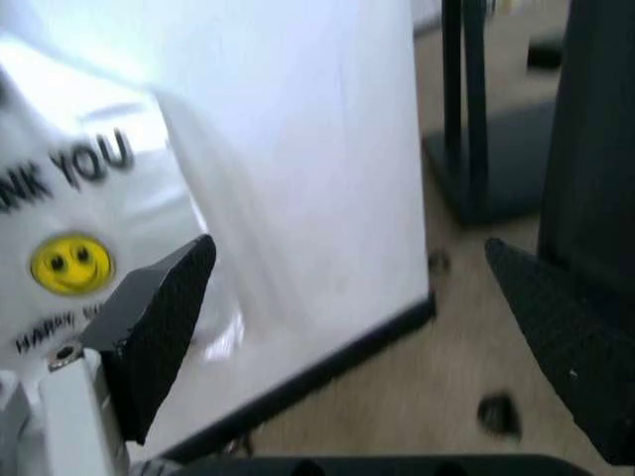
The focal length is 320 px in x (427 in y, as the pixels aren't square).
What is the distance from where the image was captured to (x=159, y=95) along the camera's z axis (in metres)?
0.386

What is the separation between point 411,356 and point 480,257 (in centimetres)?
27.3

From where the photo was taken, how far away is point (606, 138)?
380mm

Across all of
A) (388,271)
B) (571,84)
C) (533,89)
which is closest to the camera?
(571,84)

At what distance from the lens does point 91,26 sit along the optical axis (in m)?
0.347

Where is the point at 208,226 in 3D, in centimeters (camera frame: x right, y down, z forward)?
(-14.9, -1.5, 45.6)

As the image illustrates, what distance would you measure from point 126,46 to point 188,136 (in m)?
0.097

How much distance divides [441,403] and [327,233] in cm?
29.6

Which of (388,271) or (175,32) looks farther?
(388,271)

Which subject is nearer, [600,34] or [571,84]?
[600,34]

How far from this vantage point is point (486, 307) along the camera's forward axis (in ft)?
2.160

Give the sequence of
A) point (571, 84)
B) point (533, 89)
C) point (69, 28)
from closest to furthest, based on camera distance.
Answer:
point (69, 28), point (571, 84), point (533, 89)

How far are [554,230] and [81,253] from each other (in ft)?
2.158

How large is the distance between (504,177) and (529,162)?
82mm

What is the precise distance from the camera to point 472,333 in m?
0.628

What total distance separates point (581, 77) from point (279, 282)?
0.455m

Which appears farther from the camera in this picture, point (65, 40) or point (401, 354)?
point (401, 354)

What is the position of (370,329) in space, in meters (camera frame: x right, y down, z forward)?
(0.109, 0.130, 0.630)

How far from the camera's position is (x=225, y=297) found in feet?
1.444

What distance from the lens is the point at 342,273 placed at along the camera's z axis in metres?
0.559

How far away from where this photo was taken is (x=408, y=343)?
649 mm

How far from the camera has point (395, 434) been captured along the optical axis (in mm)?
541

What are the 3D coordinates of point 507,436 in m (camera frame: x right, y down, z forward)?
(0.299, 0.227, 0.494)
